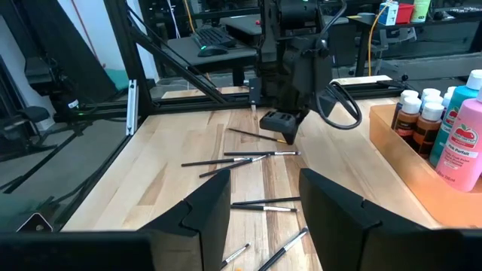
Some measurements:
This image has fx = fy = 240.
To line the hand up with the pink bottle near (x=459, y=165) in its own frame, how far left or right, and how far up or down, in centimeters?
Right 29.6 centimeters / down 10.8 centimeters

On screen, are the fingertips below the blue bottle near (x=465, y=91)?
Yes

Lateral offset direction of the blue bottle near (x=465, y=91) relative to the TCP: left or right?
Right

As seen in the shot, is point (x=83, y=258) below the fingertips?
Yes

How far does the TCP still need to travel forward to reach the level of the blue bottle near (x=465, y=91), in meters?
0.256 meters

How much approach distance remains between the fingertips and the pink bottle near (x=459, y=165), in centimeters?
21.4 centimeters

